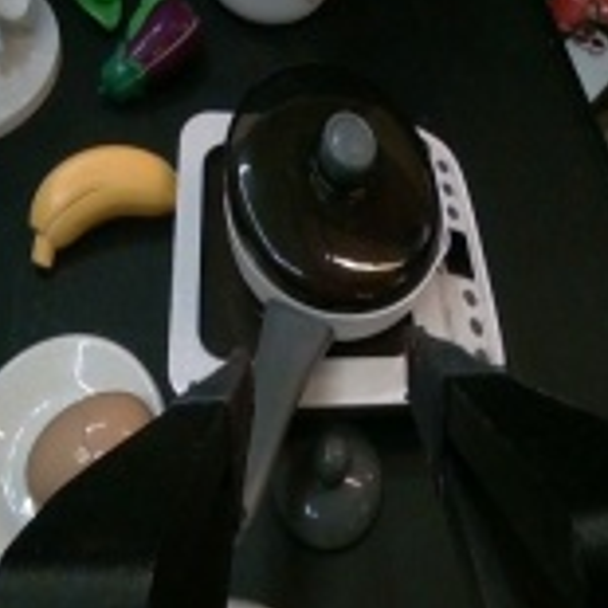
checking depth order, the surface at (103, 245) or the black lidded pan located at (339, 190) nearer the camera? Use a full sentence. For the surface at (103, 245) versus the black lidded pan located at (339, 190), closer to the camera is the black lidded pan located at (339, 190).
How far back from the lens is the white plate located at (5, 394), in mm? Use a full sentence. The white plate located at (5, 394) appears at a camera distance of 303 mm.
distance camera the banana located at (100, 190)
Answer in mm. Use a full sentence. The range from the camera to the banana located at (100, 190) is 349 mm.
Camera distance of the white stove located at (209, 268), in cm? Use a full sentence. The distance from the camera to the white stove located at (209, 268) is 32.2 cm.
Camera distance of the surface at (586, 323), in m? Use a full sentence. The distance from the camera to the surface at (586, 323) is 0.376 m.
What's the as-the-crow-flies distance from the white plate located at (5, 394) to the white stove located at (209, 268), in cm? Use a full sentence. A string stretched from the white plate located at (5, 394) to the white stove located at (209, 268) would measure 10.9 cm.
